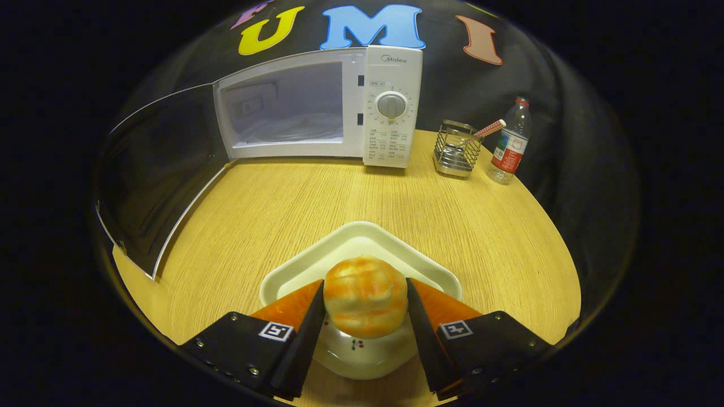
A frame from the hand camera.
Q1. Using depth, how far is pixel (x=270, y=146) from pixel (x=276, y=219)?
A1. Approx. 20.0cm.

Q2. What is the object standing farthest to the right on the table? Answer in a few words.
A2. A clear plastic bottle

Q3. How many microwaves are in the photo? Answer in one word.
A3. One

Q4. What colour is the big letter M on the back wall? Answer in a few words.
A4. Light blue

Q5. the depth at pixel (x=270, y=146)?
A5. Approx. 32.0cm.

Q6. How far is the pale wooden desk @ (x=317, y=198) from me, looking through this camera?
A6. Approx. 27.0cm.

